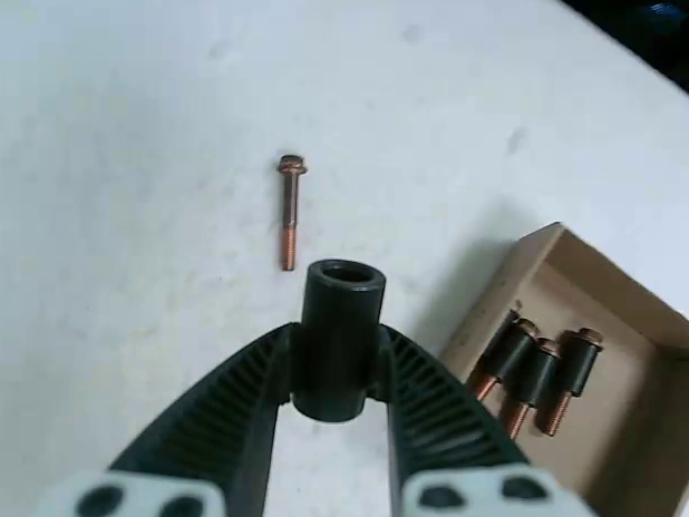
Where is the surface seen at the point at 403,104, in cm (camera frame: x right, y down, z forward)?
(4.1, -10.8, 35.2)

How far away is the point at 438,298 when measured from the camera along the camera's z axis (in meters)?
0.336

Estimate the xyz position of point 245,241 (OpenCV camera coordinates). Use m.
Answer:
(-0.063, -0.011, 0.321)

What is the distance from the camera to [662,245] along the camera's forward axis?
1.214ft

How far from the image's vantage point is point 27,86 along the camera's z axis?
0.312 m

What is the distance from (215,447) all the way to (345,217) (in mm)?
257

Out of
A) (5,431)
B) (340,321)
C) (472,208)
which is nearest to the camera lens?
(340,321)

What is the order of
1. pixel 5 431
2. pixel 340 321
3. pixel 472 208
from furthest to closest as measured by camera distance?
pixel 472 208 → pixel 5 431 → pixel 340 321

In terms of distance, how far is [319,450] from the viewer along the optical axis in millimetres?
310

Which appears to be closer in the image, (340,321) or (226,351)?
(340,321)

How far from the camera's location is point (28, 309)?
0.296 meters

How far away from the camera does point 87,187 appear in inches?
12.20

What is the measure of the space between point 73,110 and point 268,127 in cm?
11.9

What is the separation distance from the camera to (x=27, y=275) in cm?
29.8

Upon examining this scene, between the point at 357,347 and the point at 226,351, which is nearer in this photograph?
the point at 357,347

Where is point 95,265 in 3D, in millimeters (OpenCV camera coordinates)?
(-149, 4, 305)

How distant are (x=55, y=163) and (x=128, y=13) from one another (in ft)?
0.357

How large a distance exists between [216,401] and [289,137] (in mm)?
264

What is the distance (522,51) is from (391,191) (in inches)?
5.91

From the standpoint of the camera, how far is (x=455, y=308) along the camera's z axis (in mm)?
336

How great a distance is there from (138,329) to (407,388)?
245mm

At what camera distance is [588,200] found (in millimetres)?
366

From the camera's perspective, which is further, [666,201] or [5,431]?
[666,201]
